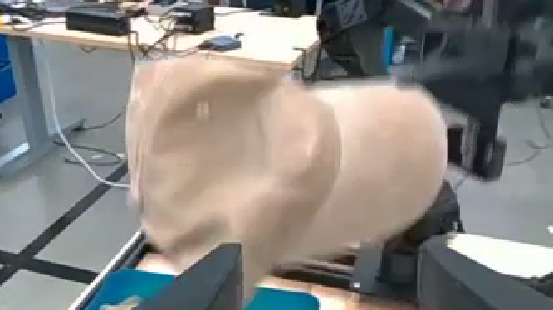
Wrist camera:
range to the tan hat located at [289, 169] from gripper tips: 18.9 cm.
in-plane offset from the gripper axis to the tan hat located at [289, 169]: Left: 0.8 cm, down: 4.2 cm.
